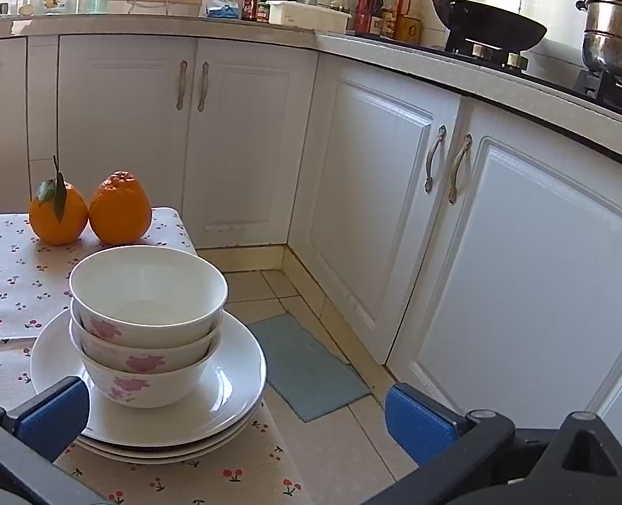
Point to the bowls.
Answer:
[146, 323]

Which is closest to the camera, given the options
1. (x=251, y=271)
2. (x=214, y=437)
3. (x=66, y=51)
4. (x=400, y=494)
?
(x=400, y=494)

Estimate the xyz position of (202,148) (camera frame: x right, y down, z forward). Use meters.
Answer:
(-0.318, -0.314, 1.326)

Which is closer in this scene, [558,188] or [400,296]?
[558,188]

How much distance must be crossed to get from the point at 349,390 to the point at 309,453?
25.3cm

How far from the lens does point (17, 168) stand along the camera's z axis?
43.10 inches

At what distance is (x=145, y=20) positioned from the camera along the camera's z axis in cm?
104.0

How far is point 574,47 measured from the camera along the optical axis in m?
1.03

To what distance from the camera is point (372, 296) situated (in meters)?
1.18

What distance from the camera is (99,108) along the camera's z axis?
44.51 inches

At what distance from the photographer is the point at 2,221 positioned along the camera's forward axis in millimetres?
543

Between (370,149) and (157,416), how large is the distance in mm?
962

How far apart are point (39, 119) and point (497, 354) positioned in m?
1.25

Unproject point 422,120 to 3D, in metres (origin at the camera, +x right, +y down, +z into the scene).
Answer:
(0.246, -0.283, 0.953)

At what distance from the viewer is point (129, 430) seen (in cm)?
28.8

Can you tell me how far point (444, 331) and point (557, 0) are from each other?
1.00 m

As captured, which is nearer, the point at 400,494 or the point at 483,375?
the point at 400,494

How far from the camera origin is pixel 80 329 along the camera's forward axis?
0.27 m
